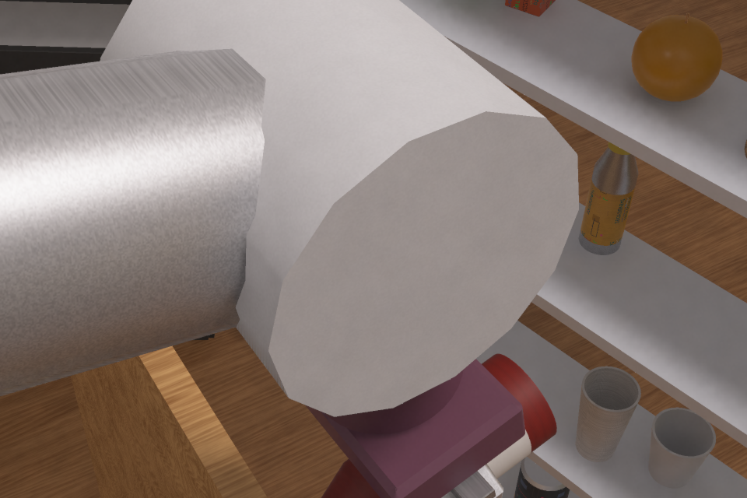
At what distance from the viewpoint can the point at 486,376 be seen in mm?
410

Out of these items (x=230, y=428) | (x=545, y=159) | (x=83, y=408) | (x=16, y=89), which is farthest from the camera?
(x=230, y=428)

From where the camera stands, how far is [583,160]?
221.9 centimetres

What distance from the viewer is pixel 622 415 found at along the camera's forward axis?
126.6 cm

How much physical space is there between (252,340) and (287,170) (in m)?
0.053

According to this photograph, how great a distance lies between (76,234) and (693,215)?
6.496ft

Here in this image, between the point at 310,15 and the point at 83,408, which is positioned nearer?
the point at 310,15

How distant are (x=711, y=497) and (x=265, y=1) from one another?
3.802 feet

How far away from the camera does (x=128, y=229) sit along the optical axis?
25.5cm

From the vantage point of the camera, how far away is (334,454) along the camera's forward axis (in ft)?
5.469

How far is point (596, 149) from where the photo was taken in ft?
7.377

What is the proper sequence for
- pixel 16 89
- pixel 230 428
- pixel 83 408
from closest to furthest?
pixel 16 89 → pixel 83 408 → pixel 230 428

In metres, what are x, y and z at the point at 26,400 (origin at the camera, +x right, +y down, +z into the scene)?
(-0.553, 0.241, 1.724)

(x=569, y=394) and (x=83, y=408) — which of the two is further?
(x=569, y=394)

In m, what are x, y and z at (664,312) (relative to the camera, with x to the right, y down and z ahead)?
(0.318, 0.069, 1.181)

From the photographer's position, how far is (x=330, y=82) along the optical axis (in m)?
0.278

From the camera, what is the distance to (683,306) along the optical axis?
3.901 ft

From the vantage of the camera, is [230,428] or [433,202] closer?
[433,202]

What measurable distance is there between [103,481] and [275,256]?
0.801 metres

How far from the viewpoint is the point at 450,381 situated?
1.297ft

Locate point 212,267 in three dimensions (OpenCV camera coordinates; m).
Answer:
(-0.040, 0.005, 0.272)

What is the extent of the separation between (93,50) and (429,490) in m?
1.006

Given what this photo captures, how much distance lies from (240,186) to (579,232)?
103.8 centimetres
